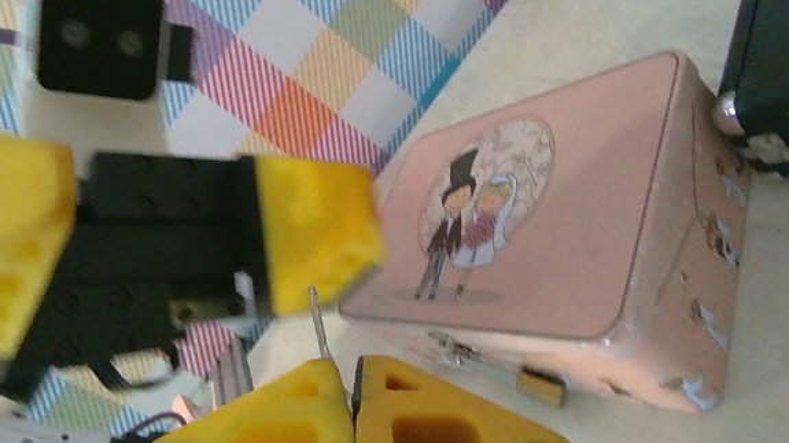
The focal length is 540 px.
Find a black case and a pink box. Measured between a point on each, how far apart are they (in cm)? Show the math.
Black case: pixel (752, 113), depth ≈ 26.1 cm
Pink box: pixel (566, 225), depth ≈ 28.6 cm
Difference across the image ≈ 9.9 cm
Depth difference = 28.6 − 26.1 = 2.5 cm
Total distance = √(difference across the image² + depth difference²) = √(9.9² + 2.5²) = 10.2 cm
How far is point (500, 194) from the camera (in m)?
0.348
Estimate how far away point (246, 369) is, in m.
0.707
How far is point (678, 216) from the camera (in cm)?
26.0
